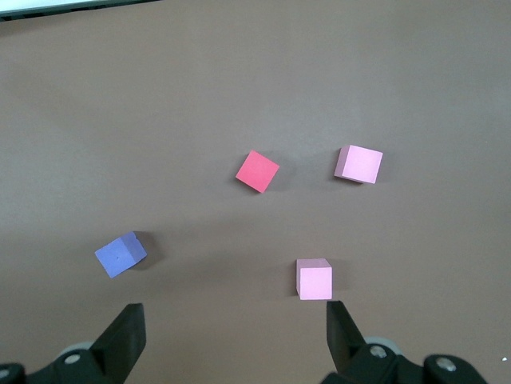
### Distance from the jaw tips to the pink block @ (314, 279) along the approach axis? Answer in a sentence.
It's 40.5 centimetres.

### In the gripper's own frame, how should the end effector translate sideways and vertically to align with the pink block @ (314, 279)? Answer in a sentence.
To center the pink block @ (314, 279) on the tool axis, the gripper moves 12.3 centimetres to the right and 15.1 centimetres down.

